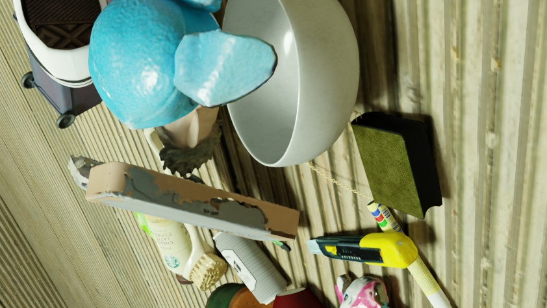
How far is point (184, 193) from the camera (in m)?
0.589
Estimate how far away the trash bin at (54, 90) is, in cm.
79.4
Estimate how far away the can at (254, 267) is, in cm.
74.8
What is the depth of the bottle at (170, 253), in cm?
92.0
